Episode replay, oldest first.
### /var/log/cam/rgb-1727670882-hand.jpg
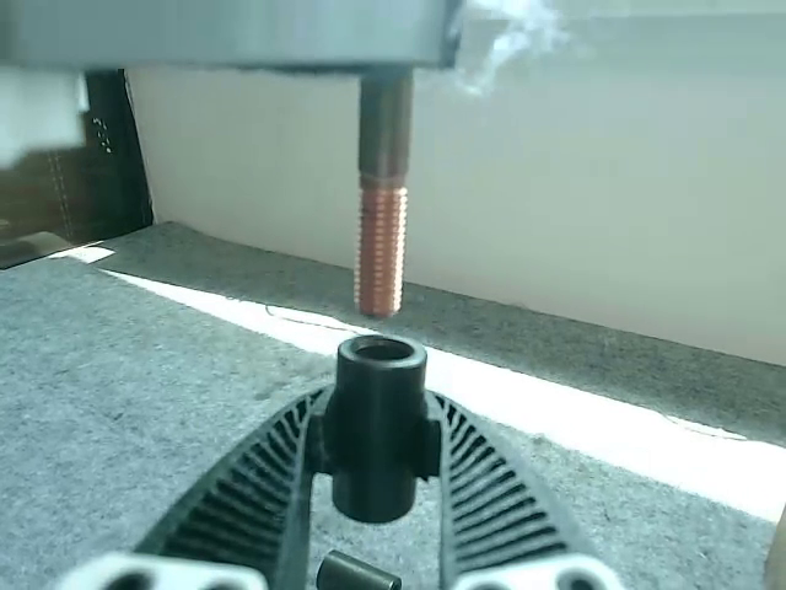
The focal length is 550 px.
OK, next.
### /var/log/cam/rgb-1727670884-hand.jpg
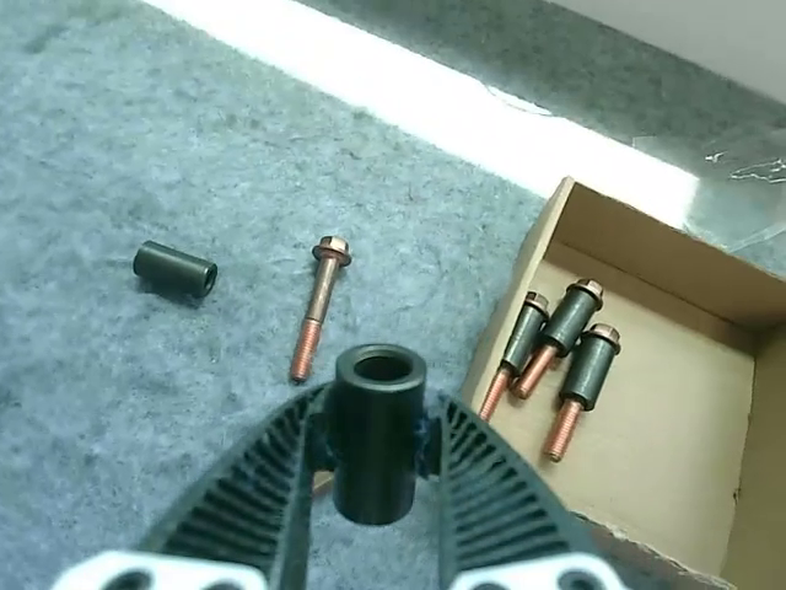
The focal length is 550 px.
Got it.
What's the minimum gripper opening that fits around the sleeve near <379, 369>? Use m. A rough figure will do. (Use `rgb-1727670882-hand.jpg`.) about 0.02 metres
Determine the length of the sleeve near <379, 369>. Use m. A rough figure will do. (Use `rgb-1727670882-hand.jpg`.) about 0.04 metres
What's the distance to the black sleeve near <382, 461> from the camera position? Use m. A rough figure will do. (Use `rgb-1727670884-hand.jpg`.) about 0.11 metres
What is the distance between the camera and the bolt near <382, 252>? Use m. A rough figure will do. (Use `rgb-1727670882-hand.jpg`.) about 0.11 metres
